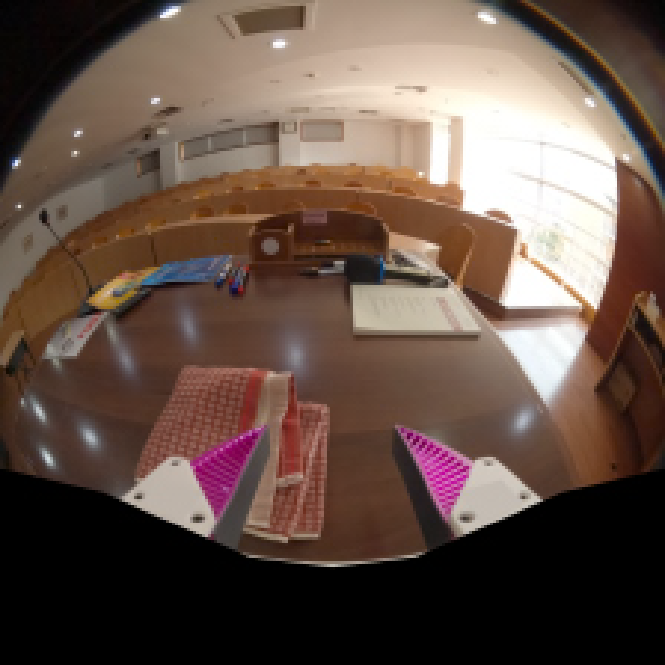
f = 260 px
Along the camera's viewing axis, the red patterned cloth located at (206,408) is 27cm out.
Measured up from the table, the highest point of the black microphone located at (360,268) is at 6cm.
